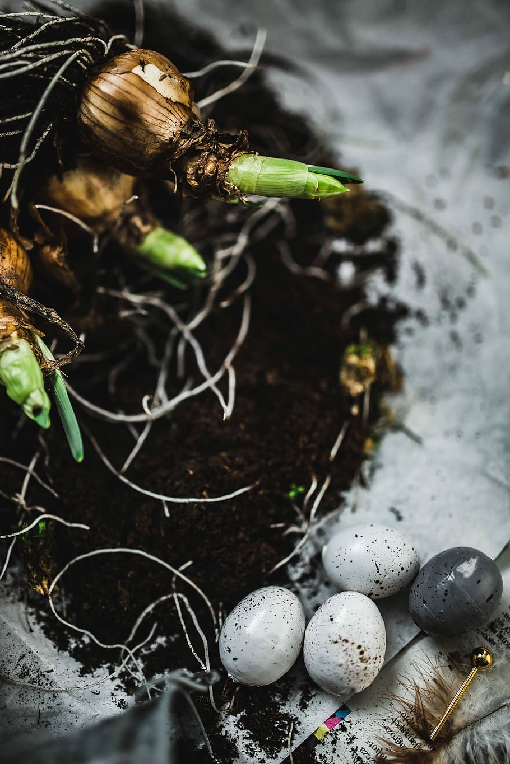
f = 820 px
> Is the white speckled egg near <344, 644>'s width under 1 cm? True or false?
False
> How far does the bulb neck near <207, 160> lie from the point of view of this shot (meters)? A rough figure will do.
Approx. 0.24 m
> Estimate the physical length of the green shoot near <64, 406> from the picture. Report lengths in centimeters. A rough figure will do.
Approx. 4 cm
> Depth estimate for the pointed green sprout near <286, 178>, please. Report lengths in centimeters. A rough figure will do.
Approx. 24 cm
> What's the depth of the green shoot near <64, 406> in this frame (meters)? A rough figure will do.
Approx. 0.24 m
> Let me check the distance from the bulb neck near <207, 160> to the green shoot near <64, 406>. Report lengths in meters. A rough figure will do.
Approx. 0.08 m
